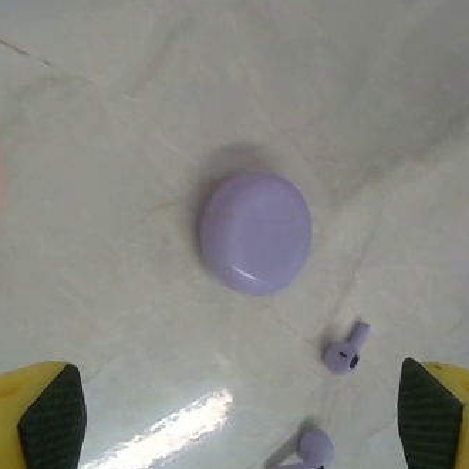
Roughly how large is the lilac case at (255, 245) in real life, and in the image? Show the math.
Actual size ≈ 4.7 cm
Edge pixels: (255, 171), (255, 293)
Size in pixels = 293 − 171 = 122 px
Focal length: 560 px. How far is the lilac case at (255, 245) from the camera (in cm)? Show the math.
Distance from the camera = focal length × actual size / size in pixels = 560 × 4.7 / 122 = 21.6 cm
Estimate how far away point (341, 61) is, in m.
0.27
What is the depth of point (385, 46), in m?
0.29
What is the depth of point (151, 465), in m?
0.21
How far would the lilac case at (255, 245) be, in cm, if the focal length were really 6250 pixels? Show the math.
Distance from the camera = focal length × actual size / size in pixels = 6250 × 4.7 / 122 = 240.8 cm
